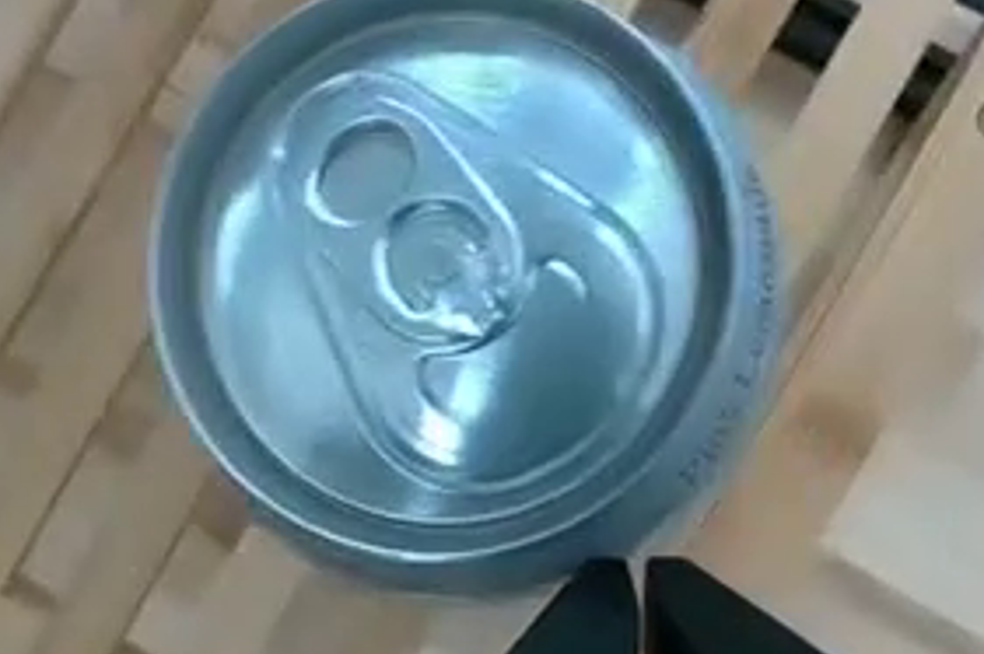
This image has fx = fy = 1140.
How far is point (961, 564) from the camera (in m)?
0.37
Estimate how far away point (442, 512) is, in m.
0.11
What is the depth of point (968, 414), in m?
0.38
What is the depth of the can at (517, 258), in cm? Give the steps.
Real size ≈ 5.9 cm
Edges: (166, 376), (754, 180)
Size in pixels = √((754 - 166)² + (376 - 180)²) = 620 px
Depth = focal length × real size / size in pixels = 1140 × 5.9 / 620 = 10.8 cm
